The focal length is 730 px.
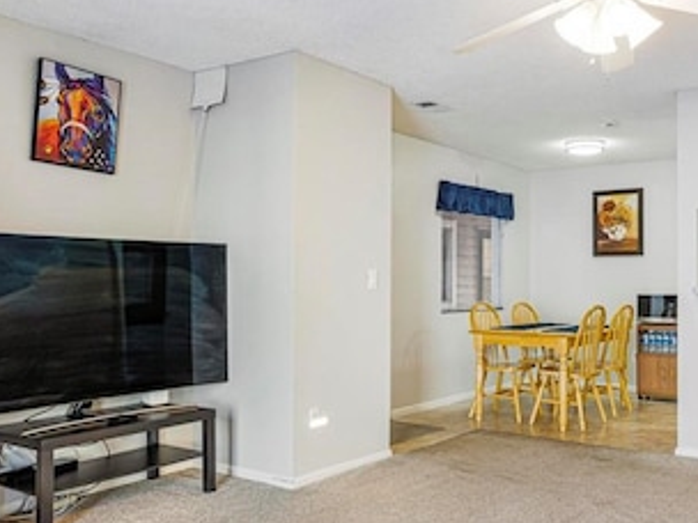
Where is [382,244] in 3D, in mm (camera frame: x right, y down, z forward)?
(225, -103, 4503)

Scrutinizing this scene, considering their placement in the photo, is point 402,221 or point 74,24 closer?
point 74,24

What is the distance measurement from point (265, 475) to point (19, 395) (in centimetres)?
127

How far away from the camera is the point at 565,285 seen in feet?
24.1

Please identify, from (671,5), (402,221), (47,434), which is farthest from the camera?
(402,221)

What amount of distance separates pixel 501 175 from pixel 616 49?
15.2 feet

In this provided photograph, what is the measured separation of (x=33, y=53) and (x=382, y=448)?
280cm

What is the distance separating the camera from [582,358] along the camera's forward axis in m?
5.39

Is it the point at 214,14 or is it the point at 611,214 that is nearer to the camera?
the point at 214,14

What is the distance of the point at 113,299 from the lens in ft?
12.2

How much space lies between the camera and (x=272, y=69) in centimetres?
406

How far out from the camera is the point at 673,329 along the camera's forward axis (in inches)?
246

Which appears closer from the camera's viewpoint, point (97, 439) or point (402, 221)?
point (97, 439)

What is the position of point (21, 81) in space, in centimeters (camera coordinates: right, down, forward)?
(-151, -85, 379)

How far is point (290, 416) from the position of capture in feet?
12.9

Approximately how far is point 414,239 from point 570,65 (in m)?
2.55

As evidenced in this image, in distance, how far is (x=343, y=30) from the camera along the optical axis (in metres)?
3.59

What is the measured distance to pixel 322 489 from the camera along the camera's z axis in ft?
12.5

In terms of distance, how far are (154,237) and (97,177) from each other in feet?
1.45

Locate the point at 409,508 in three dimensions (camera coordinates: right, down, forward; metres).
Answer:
(0.30, 1.17, 3.45)

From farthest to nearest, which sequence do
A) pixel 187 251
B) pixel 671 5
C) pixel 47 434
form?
pixel 187 251 > pixel 47 434 > pixel 671 5

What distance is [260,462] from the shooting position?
4050 millimetres

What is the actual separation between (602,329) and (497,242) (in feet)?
6.50
